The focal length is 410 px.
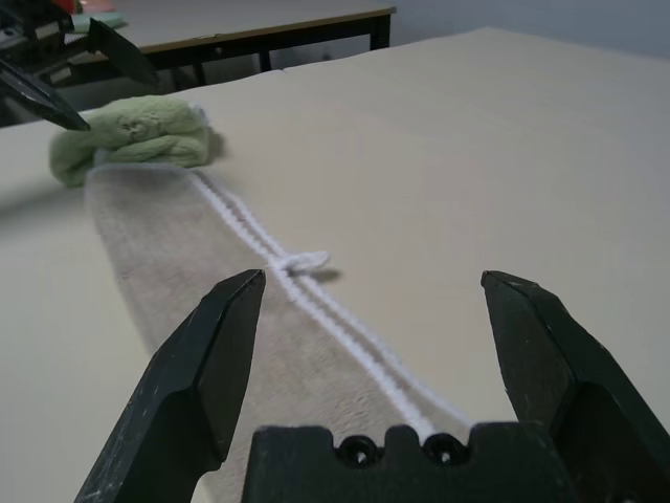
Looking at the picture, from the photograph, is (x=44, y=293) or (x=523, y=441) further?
(x=44, y=293)

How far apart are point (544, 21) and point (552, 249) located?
123.9 cm

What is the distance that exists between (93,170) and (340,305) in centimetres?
33.2

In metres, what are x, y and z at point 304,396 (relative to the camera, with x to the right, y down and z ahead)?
(-0.016, 0.084, 0.242)

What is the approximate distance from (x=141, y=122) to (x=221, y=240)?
0.705ft

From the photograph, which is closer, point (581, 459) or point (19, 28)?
point (581, 459)

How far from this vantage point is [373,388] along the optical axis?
0.248m

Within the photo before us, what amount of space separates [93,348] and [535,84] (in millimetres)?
797

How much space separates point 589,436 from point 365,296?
233 mm

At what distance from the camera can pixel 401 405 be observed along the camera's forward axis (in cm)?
23.9

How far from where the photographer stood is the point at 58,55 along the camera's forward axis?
1.205ft

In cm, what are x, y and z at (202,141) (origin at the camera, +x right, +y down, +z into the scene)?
(-15.8, -13.7, 50.4)

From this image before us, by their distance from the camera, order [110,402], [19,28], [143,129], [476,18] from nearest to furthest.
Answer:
[110,402], [19,28], [143,129], [476,18]

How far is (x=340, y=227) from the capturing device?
0.377m

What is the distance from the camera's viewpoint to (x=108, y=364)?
0.258 metres

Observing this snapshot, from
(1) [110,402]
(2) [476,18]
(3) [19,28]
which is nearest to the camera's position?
(1) [110,402]

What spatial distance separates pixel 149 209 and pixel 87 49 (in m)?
0.161

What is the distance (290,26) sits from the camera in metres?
1.199

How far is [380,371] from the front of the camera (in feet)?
0.843

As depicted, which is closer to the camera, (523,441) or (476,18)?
(523,441)

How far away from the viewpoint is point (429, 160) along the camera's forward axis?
1.606 feet

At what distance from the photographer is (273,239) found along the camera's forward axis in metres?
0.362

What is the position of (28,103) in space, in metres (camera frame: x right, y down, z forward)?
(-0.248, -0.123, 0.333)
